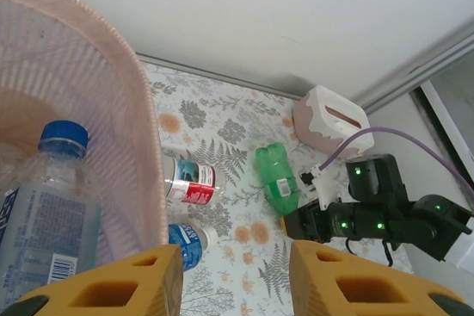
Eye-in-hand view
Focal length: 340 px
If someone denied that the white cap at pixel (209, 231) is nearer the camera than the blue-capped bottle at pixel (39, 238), would they be right or wrong?
=> right
Sweeping your eyes across the image from right to left, which do you reach first, the white cap at pixel (209, 231) or the blue-capped bottle at pixel (39, 238)?
=> the white cap
With x increasing toward the image's left edge, which of the white cap at pixel (209, 231) or the blue-capped bottle at pixel (39, 238) has the smaller x?
=> the white cap
